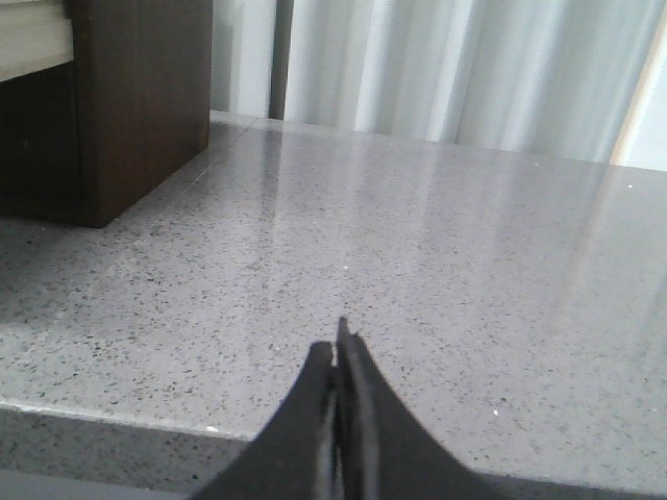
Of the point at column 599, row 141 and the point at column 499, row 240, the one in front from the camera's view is the point at column 499, row 240.
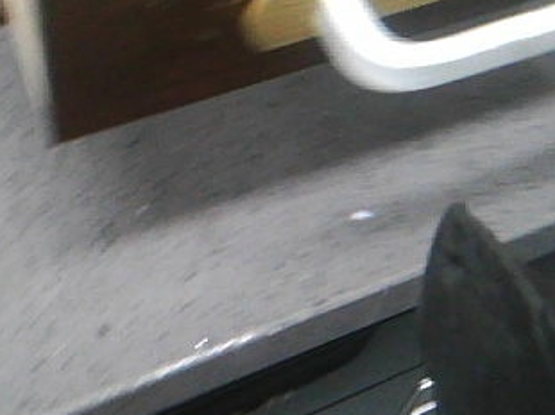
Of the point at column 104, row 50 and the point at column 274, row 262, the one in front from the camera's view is the point at column 104, row 50.
